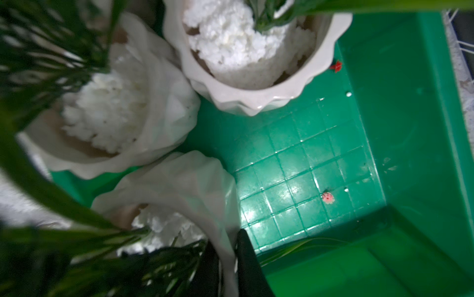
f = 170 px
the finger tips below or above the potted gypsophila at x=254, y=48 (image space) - below
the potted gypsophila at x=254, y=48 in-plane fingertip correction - right 1.3 centimetres, up 9.2 centimetres
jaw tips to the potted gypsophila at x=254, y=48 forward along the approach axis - 4.7 centimetres
